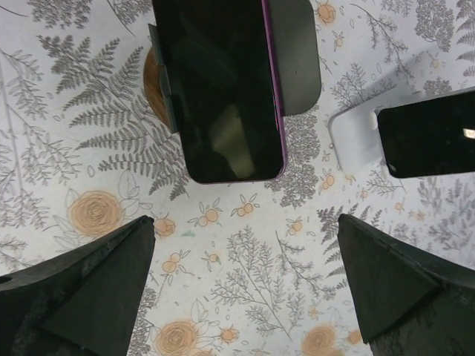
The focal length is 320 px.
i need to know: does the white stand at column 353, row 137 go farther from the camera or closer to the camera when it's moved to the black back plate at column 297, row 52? closer
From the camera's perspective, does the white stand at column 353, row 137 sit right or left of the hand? right
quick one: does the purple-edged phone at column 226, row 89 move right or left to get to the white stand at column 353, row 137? right
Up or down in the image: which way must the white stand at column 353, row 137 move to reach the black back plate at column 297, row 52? up
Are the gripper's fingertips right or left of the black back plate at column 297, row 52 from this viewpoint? left
